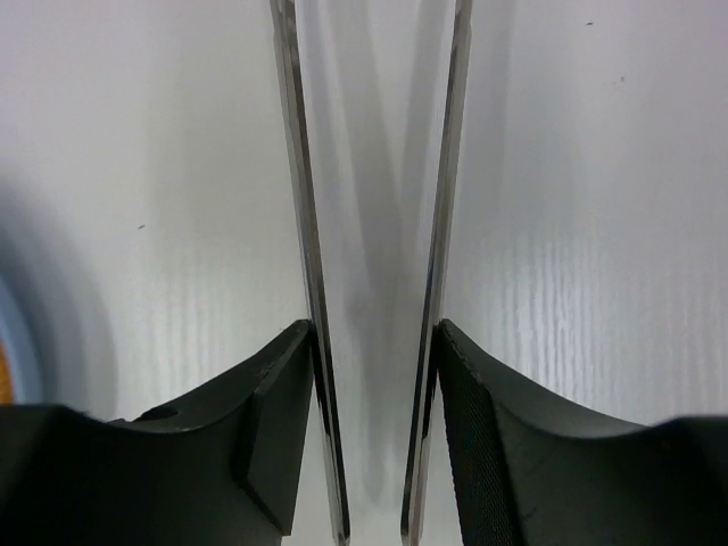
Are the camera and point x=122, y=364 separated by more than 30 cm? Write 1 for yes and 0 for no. 0
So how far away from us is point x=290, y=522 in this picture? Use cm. That's 11 cm.
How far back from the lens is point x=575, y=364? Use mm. Roughly 162 mm from the viewpoint.
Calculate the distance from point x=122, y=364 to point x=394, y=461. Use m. Straight line: 0.12 m.
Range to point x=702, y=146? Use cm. Point x=702, y=146 sits about 15 cm away.
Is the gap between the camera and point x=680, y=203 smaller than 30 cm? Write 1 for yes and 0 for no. 1
